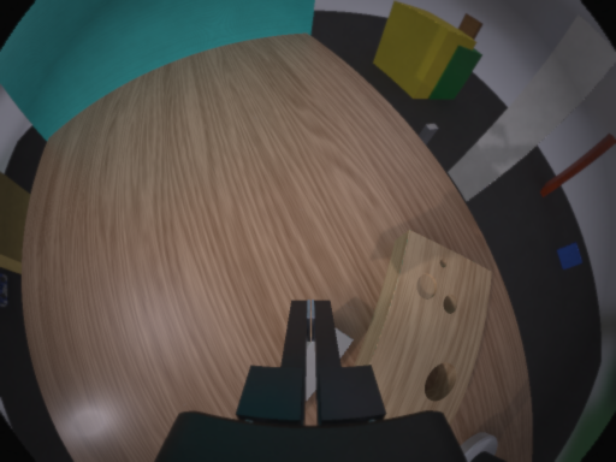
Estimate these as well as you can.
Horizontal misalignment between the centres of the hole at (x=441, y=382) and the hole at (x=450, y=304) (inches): 3.0
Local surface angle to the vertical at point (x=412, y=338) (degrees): 90
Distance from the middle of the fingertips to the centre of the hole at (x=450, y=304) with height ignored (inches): 5.3
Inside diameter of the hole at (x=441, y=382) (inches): 1.5
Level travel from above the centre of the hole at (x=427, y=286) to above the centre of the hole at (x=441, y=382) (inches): 3.8
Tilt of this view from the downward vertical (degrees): 21
